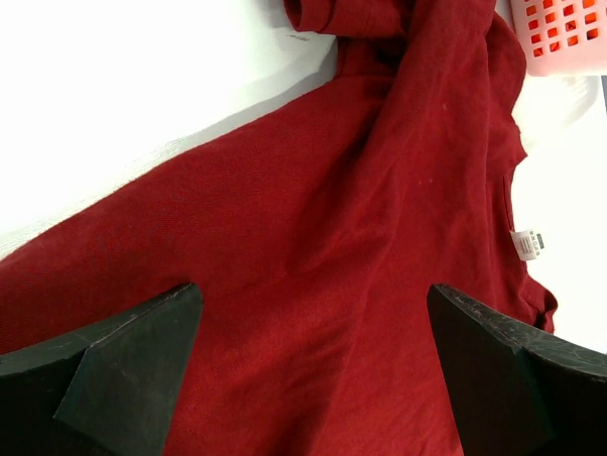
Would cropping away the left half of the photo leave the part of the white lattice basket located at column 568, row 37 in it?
yes

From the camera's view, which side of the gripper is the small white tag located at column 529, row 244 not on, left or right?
left

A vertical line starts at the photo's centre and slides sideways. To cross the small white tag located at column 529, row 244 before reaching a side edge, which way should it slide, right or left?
right

